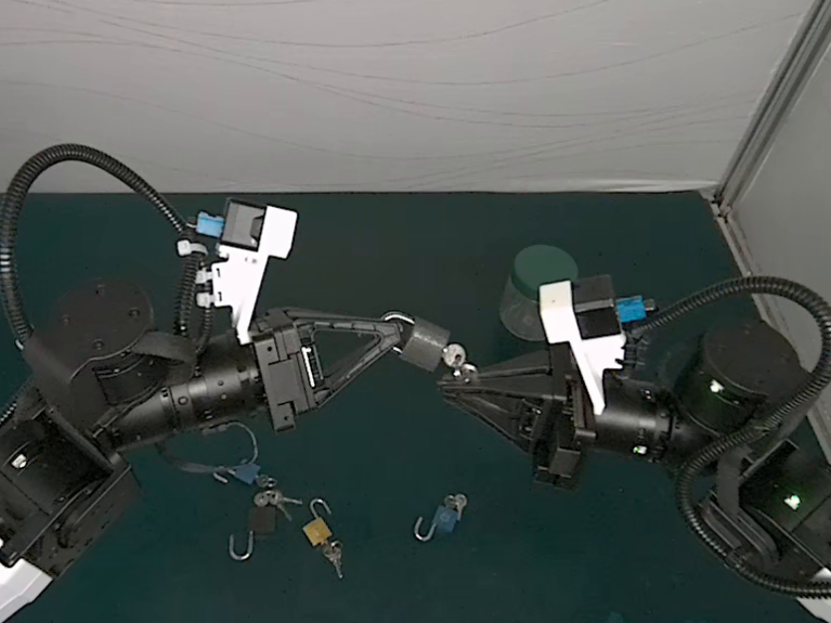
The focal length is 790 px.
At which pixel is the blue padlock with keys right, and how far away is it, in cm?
(446, 516), 90.3 cm
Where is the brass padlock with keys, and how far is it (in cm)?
(317, 533), 89.2 cm
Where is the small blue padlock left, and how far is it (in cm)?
(247, 472), 94.0 cm
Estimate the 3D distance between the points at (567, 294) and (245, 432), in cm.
23.3
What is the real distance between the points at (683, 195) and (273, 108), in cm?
65.9
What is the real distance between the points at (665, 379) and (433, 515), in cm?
42.7
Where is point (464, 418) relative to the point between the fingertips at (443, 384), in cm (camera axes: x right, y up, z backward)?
1.5, -2.5, 0.3
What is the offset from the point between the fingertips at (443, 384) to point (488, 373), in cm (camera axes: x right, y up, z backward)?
3.0, 1.0, 1.4
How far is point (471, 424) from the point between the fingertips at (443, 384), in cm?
3.6
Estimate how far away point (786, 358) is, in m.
0.492
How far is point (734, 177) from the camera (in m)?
1.231
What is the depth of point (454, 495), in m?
0.925
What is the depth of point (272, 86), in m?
1.110
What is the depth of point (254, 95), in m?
1.117
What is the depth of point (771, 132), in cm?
115.4
